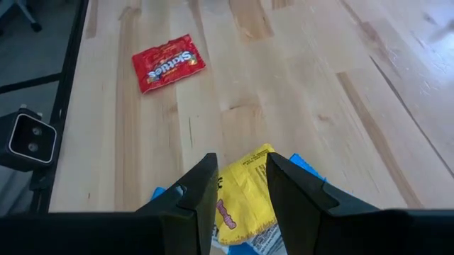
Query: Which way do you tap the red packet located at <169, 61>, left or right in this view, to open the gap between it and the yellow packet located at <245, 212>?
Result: left
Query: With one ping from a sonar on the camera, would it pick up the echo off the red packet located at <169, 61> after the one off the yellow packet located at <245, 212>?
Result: yes
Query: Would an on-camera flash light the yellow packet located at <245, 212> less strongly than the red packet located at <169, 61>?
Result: no
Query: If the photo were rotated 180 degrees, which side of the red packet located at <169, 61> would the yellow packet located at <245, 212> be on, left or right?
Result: left
